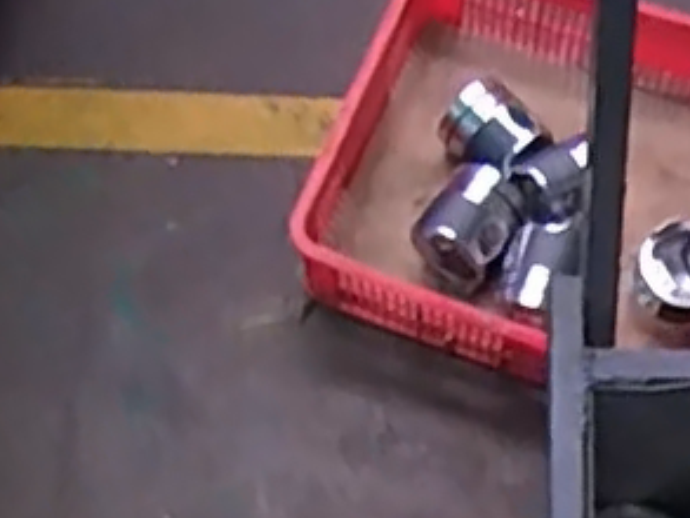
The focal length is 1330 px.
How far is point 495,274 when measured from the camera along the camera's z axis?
148.5 cm

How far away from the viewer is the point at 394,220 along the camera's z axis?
1589 mm

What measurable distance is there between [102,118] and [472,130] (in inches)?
19.09

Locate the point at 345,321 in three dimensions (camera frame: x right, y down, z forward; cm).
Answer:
(0.0, 7.1, 151.1)

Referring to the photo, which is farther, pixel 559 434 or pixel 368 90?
pixel 368 90

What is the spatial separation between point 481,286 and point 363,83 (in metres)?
0.27

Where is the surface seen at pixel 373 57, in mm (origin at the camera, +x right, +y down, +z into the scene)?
(33, -227, 1518)

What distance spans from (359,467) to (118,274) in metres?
0.36

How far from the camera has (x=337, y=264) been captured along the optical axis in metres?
1.43

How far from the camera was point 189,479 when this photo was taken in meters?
1.36

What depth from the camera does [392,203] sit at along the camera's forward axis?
5.235 ft

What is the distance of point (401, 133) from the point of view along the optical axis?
1601 mm

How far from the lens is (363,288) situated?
146.2cm

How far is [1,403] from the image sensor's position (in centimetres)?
160.9

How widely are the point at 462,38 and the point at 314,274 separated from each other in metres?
0.38

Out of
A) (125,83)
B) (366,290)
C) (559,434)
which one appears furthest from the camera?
(125,83)

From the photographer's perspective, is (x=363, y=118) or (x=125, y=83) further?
(x=125, y=83)

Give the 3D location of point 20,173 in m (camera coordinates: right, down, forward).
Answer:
(-0.385, -0.101, 1.624)

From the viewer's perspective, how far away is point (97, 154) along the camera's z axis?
1.67 meters

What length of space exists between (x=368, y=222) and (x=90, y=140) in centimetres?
36.6

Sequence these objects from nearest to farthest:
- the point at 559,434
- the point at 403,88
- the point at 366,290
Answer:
the point at 559,434
the point at 366,290
the point at 403,88

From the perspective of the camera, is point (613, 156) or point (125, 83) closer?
point (613, 156)

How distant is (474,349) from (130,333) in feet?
1.29
